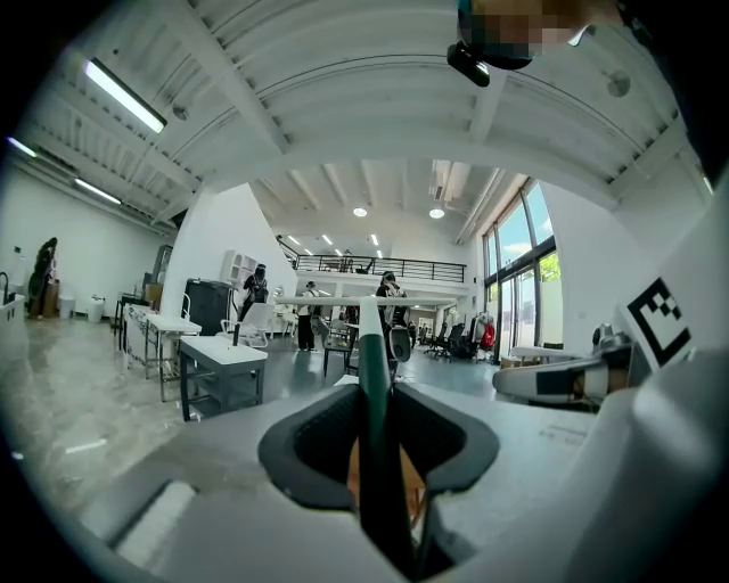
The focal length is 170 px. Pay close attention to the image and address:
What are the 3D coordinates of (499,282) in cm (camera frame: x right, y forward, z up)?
(362.6, 408.2, 34.1)

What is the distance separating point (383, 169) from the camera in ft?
15.961

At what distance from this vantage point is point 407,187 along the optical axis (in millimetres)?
5317

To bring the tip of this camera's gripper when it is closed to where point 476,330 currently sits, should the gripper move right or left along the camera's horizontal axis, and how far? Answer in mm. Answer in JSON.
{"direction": "right", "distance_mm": 2947}

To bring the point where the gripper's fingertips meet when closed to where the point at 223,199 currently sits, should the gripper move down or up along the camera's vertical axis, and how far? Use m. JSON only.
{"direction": "up", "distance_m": 1.887}

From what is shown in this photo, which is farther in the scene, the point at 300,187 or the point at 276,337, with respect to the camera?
the point at 300,187

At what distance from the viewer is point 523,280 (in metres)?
3.147

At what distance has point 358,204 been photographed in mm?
6869

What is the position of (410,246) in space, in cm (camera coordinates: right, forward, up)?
(171.6, 677.2, 200.2)

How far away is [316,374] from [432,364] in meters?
2.640

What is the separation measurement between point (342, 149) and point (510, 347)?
15.718 ft

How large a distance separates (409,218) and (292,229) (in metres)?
5.408

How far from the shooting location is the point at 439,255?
6448 millimetres

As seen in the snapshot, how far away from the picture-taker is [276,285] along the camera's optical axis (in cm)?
464.9

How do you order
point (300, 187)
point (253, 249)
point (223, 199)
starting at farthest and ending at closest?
point (300, 187) → point (253, 249) → point (223, 199)

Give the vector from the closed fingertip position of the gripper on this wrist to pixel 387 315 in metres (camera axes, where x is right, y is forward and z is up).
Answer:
(0.226, 1.970, -0.203)

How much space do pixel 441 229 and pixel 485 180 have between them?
8.843 ft

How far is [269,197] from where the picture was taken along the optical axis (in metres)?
6.280

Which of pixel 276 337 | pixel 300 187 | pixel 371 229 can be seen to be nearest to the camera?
pixel 276 337

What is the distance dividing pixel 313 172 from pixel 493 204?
5.973 meters

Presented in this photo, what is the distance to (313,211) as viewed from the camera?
7418mm

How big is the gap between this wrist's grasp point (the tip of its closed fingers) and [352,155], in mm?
1800

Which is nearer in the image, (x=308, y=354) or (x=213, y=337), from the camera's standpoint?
(x=213, y=337)

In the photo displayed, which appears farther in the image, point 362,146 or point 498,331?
point 498,331

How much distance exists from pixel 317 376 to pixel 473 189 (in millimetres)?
6251

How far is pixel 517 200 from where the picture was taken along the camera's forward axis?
3.165 meters

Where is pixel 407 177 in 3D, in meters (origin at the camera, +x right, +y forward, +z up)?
(1.252, 4.871, 3.864)
